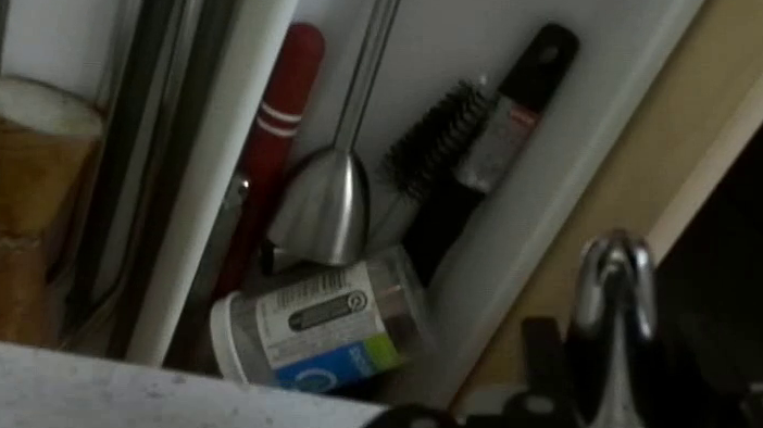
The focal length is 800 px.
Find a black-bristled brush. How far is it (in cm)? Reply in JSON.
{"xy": [421, 161], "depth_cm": 30.2}
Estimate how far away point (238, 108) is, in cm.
26.2
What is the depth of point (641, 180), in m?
0.28
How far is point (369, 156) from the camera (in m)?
0.30
